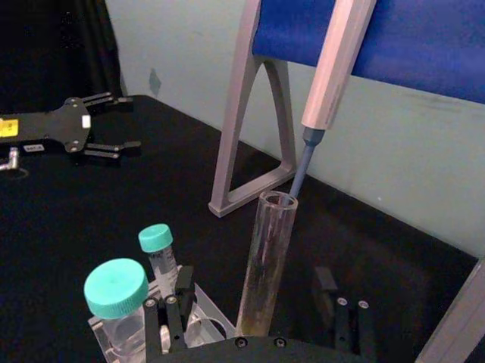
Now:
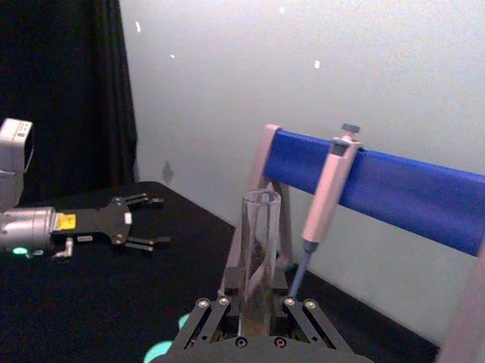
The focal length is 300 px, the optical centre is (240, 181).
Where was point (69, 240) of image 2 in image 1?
[13, 150]
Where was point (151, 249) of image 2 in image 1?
[116, 156]
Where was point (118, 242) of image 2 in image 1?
[74, 149]
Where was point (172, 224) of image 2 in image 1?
[160, 137]
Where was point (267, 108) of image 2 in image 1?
out of view
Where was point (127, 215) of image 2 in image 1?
[85, 118]
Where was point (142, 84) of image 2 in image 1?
out of view
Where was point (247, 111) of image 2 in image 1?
out of view
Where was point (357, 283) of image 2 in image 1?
[369, 187]
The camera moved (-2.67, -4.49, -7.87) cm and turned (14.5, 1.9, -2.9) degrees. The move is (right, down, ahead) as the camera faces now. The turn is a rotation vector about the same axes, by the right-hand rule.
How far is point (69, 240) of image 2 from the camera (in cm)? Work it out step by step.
Match in image 1: (13, 150)
Lens distortion: small
Corrected for the turn = (13, 150) rotated by (-14.5, -1.9, 2.9) degrees = (-3, 214)
Shift in x = -3 - 69 = -72 px
Pixels from centre = -3 - 240 = -243 px
Depth = (focal length * move right - pixels from centre * move ahead) / shift = (300 * (-2.67) - (-243) * (-7.87)) / (-72) = (-801 - 1912.41) / (-72) = -2713.41 / (-72) = 37.7 cm
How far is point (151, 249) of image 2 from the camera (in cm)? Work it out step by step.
Match in image 1: (116, 156)
Lens distortion: small
Corrected for the turn = (116, 156) rotated by (-14.5, -1.9, 2.9) degrees = (103, 226)
Shift in x = 103 - 151 = -48 px
Pixels from centre = 103 - 240 = -137 px
Depth = (focal length * move right - pixels from centre * move ahead) / shift = (300 * (-2.67) - (-137) * (-7.87)) / (-48) = (-801 - 1078.19) / (-48) = -1879.19 / (-48) = 39.1 cm
